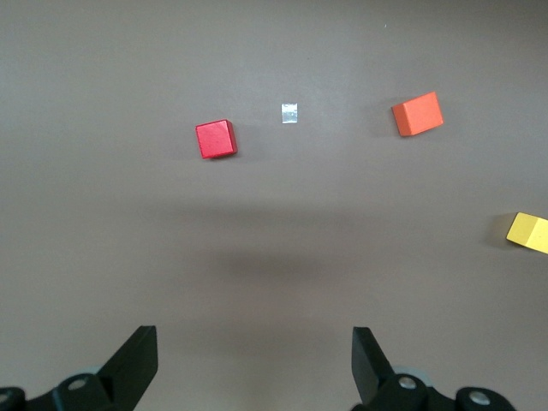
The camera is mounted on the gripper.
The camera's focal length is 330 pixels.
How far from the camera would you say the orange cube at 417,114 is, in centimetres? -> I'd say 48.1 cm.
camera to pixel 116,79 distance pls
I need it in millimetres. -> Looks like 516 mm.
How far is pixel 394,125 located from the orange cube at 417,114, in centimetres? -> Straight line: 5.2 cm.
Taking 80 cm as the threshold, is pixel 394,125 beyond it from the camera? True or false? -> false
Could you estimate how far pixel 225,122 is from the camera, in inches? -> About 19.0 in.
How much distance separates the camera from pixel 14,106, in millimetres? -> Close to 523 mm.
